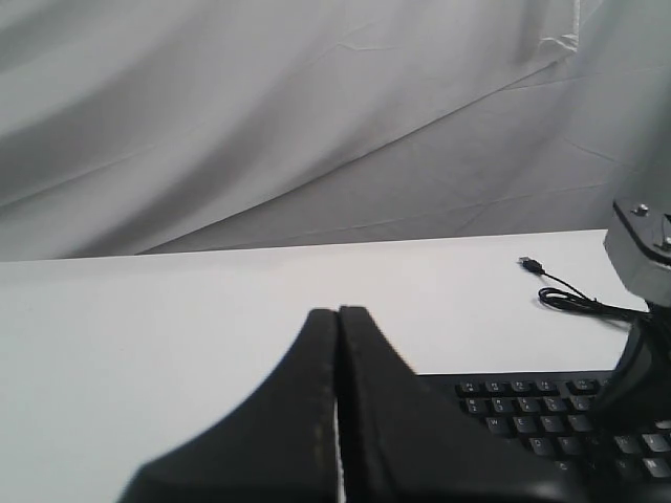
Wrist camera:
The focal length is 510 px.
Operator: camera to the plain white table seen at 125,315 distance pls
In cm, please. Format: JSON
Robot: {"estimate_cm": 44.6}
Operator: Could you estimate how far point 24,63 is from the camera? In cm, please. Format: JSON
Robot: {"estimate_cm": 65.8}
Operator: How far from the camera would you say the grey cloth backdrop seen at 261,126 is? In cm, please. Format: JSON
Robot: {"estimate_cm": 69.3}
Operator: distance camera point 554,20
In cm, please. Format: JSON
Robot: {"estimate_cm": 62.4}
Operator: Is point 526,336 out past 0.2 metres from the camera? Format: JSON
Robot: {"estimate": true}
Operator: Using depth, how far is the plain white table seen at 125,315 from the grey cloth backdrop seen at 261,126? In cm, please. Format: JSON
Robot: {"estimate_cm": 33.6}
